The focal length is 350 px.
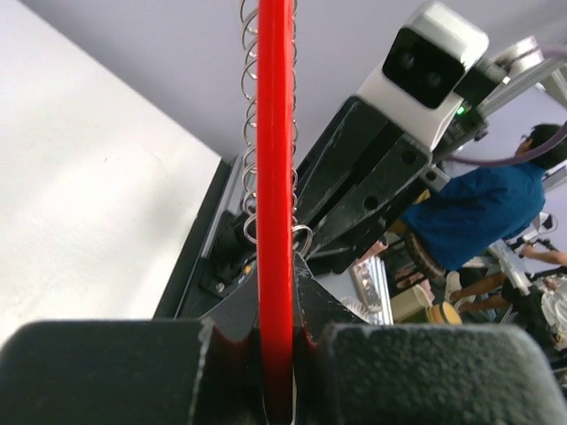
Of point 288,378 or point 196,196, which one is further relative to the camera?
point 196,196

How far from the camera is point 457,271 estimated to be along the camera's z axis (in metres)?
3.244

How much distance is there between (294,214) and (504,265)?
310.4cm

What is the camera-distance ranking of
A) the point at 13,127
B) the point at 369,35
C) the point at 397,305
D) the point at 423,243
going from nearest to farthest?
1. the point at 13,127
2. the point at 369,35
3. the point at 423,243
4. the point at 397,305

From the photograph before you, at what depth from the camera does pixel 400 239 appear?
207.5 cm

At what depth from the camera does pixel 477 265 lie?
310.5 centimetres

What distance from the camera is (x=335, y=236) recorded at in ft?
0.632

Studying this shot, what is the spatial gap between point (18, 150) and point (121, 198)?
5.89 inches

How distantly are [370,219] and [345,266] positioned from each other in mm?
45

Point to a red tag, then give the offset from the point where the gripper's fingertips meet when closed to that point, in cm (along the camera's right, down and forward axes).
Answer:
(275, 159), offset (0.0, -2.9, -7.6)

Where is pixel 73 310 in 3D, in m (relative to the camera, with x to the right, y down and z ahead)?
(-0.262, 0.114, 0.426)

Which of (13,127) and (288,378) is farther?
(13,127)

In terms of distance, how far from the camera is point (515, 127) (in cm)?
253.9

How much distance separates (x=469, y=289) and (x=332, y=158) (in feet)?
11.087

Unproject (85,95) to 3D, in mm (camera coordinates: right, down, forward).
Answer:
(-361, -222, 621)

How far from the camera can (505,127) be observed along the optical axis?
2560 mm

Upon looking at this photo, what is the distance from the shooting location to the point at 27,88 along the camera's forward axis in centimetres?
54.5

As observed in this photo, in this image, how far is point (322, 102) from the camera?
76.0 centimetres
